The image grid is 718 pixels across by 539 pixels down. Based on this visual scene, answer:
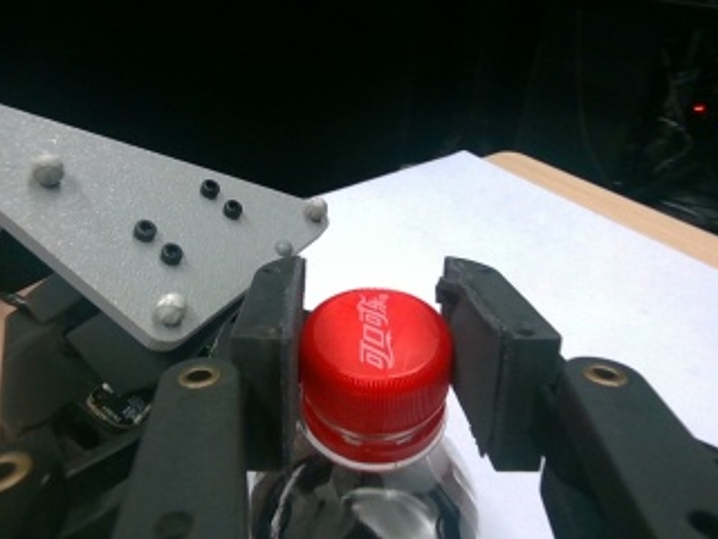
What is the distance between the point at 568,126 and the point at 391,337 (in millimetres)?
1517

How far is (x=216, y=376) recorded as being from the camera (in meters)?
0.068

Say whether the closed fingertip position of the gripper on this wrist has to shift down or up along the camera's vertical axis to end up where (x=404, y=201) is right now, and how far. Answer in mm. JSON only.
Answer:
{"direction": "up", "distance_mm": 84}

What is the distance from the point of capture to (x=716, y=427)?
31.5 cm

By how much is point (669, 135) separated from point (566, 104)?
1.598 feet

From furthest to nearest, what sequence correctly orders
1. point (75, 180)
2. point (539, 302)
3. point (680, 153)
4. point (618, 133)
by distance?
point (680, 153)
point (618, 133)
point (539, 302)
point (75, 180)

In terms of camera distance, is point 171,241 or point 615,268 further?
point 615,268

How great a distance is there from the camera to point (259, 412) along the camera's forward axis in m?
0.075

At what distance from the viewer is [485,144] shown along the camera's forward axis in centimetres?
152.9

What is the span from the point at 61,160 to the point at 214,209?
0.032 m

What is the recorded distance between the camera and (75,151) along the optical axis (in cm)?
9.4

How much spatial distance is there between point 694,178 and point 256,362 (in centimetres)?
197.2

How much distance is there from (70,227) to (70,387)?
0.163 feet

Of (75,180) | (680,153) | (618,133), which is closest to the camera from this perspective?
(75,180)

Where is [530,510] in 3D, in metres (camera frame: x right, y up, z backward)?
(0.093, -0.131, -0.269)

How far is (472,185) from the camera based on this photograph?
1.879ft

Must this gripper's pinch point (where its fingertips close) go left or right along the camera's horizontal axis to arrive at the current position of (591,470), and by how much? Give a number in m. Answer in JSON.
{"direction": "right", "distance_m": 0.026}

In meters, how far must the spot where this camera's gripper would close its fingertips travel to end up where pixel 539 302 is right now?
0.330

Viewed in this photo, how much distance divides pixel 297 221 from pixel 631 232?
472 mm

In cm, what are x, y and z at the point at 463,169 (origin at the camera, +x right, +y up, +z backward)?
(12.8, 12.3, -60.9)

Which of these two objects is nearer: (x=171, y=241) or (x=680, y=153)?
(x=171, y=241)

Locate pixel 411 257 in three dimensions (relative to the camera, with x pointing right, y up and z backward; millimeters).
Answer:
(48, 11, -457)

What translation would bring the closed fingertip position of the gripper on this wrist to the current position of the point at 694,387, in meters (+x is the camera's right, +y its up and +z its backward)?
(0.224, -0.071, -0.228)

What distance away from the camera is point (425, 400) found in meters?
0.088

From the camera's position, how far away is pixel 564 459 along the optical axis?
72mm

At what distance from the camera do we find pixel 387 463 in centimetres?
8.9

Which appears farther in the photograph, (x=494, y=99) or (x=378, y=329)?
(x=494, y=99)
